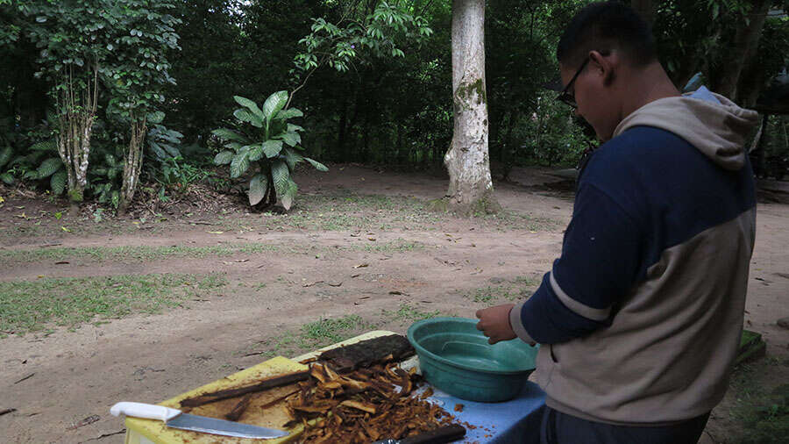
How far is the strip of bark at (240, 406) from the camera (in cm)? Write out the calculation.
Opposite edges: (251, 395), (227, 420)
Real span ≈ 10.8 cm
Span in the image = sqrt((251 - 227)^2 + (420 - 395)^2) = 35 px
Focal length ≈ 520 px
Depth = focal length * real span / span in the image = 520 * 10.8 / 35 = 160.5 cm
